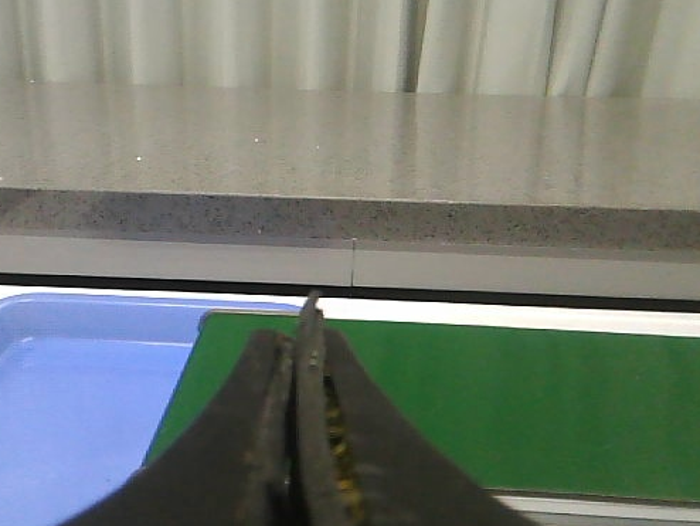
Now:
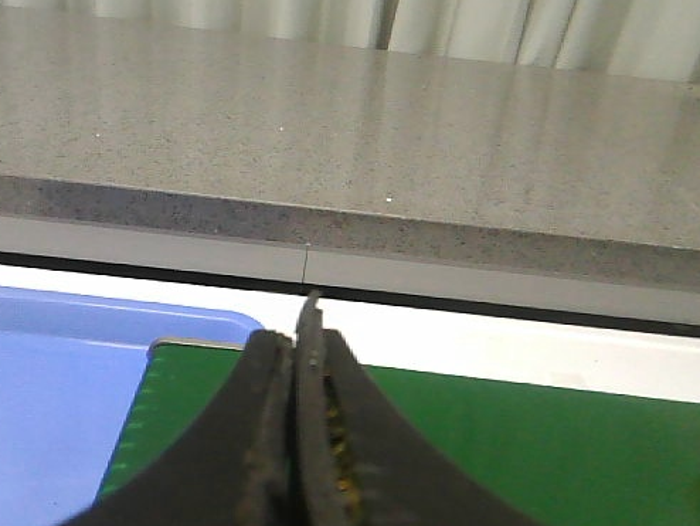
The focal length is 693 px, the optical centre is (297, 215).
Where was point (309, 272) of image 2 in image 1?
[357, 275]
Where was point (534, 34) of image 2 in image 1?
[561, 64]
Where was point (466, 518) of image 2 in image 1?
on the gripper
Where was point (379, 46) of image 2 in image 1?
[406, 89]
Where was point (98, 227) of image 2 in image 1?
[141, 239]
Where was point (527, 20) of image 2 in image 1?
[552, 52]
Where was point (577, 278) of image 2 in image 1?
[642, 256]
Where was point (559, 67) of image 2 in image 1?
[590, 95]
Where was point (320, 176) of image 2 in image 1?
[361, 177]
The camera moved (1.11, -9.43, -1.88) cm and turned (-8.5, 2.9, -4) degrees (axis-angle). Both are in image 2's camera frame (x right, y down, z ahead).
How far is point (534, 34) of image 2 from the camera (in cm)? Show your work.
Same point in image 1: (561, 64)
Lens distortion: small
Corrected for the turn = (561, 64) rotated by (8.5, -2.9, 4) degrees = (545, -26)
Disparity in y = -26 − 34 = -60 px
Pixels from centre = -26 − 215 = -241 px
Depth = (focal length × move down − pixels from centre × move ahead) / disparity = (693 × (-9.43) − (-241) × (-1.88)) / (-60) = (-6534.99 − 453.08) / (-60) = -6988.07 / (-60) = 116.5 cm
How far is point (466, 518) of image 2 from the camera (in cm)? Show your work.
Same point in image 1: it moves with the camera, so can't triangulate
Estimated depth ≈ 6.5 cm
